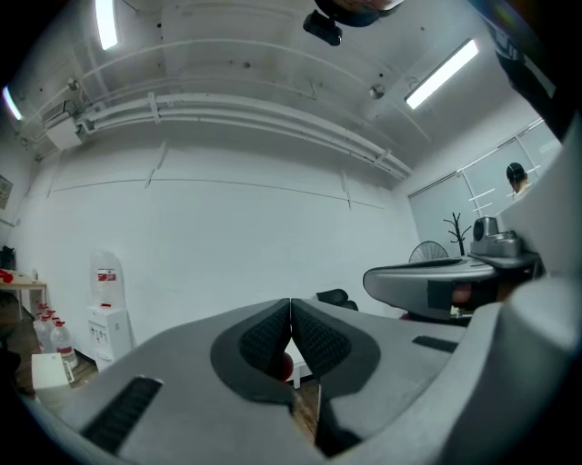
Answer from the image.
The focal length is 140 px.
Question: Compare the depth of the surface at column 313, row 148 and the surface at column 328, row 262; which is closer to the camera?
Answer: the surface at column 328, row 262

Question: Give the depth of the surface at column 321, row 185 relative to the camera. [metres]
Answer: 1.81 metres

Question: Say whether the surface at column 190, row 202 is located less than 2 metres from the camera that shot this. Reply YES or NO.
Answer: YES

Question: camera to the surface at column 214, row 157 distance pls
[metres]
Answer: 1.43 metres

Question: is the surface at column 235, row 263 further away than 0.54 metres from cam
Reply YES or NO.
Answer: YES

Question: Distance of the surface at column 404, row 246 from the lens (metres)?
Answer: 2.11 metres

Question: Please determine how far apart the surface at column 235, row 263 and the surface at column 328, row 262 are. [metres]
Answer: 0.99 metres

